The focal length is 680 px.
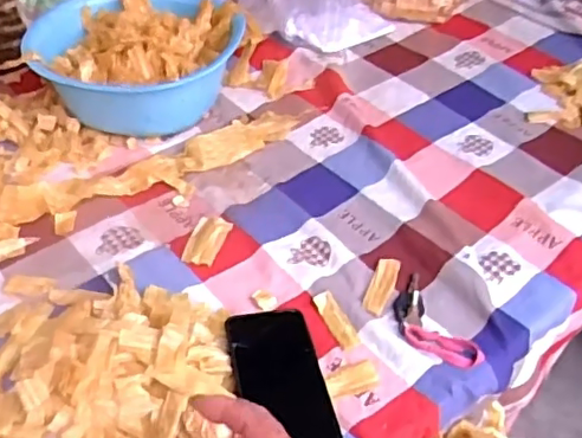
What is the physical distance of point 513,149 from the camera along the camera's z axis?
32.73 inches

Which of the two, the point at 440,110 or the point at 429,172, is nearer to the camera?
the point at 429,172

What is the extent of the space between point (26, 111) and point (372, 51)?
0.504 m

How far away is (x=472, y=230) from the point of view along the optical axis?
73.8 cm

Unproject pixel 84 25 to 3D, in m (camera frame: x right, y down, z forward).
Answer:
(-0.278, -0.260, 0.915)

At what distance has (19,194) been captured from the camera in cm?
73.9

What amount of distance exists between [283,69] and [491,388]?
0.545 meters

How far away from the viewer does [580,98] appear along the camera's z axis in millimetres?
893

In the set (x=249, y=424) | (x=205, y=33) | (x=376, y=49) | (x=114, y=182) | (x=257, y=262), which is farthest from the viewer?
(x=376, y=49)

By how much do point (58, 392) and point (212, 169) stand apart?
1.097ft

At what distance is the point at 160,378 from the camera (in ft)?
1.910

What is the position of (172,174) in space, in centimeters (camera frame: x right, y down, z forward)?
(-14.1, -5.3, 80.5)

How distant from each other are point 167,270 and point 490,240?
1.127ft

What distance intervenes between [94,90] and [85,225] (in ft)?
0.543

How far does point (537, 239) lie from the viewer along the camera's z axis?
719 millimetres

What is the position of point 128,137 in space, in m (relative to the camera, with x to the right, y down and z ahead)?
(-0.207, -0.103, 0.864)

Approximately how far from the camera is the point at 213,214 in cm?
76.0

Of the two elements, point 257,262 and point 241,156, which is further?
point 241,156

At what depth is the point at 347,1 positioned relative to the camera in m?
1.058

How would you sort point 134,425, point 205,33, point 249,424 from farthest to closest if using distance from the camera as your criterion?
point 205,33 → point 134,425 → point 249,424

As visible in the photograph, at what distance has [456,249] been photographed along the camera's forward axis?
708 millimetres

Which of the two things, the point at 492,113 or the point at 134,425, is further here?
the point at 492,113

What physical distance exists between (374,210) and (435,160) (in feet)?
0.395
